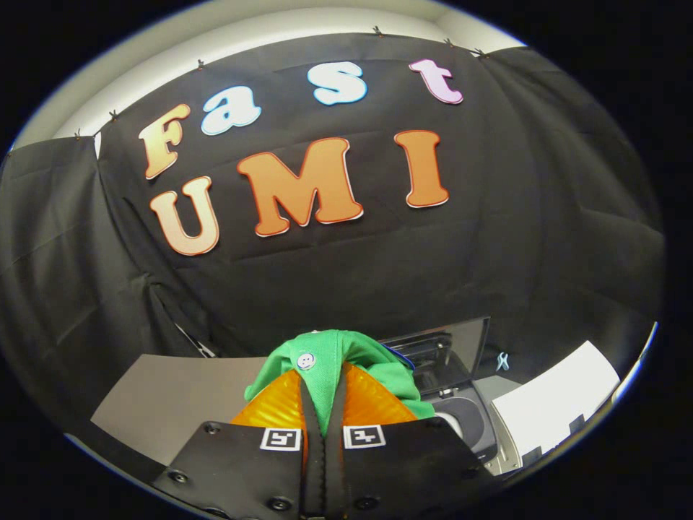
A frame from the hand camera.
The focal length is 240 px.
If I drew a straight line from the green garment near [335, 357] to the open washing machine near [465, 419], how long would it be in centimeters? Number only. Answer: 55.7
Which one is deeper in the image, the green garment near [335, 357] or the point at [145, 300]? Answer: point at [145, 300]
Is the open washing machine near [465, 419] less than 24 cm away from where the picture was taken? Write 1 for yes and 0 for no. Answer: 0
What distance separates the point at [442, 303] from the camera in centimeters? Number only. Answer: 96.7
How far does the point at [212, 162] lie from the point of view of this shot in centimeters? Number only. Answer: 72.1
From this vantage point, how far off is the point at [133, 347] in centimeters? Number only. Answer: 69.4
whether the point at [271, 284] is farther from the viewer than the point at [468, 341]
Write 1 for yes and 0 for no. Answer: 1
